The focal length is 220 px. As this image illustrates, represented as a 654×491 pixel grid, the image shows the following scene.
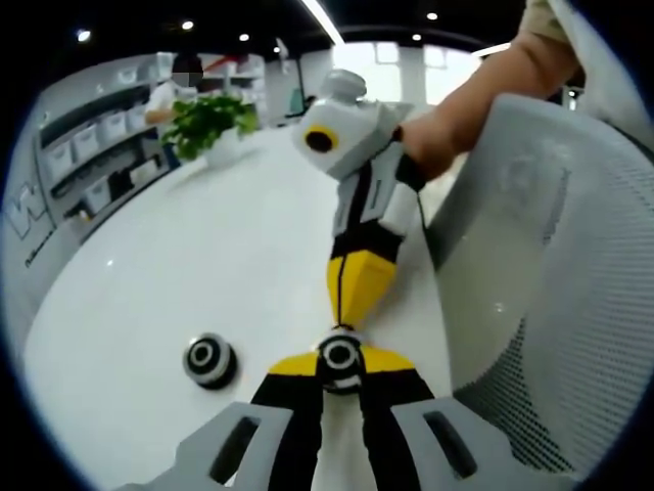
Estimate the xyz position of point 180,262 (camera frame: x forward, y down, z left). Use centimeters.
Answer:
(24.4, 1.4, 21.2)

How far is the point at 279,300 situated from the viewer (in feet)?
0.605

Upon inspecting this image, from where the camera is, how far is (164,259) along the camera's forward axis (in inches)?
10.09

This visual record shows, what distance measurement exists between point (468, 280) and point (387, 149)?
0.142 m

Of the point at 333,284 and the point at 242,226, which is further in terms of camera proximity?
the point at 242,226

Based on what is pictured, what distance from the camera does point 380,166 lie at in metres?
0.147

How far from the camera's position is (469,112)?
0.521 feet

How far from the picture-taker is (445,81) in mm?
3127

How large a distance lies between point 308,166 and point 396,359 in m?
0.472

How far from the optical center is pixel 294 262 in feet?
0.724

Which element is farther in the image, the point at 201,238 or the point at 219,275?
the point at 201,238

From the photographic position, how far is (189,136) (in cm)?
53.3

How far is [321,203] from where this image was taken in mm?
320

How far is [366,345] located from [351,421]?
5.2 cm

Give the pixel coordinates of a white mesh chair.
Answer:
(552, 287)

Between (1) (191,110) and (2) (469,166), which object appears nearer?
(2) (469,166)

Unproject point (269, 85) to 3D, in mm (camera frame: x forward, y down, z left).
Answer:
(3504, -3577, 1406)

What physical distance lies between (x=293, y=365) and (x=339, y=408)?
5.1cm

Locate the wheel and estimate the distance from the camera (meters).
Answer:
[339, 353], 0.122 meters
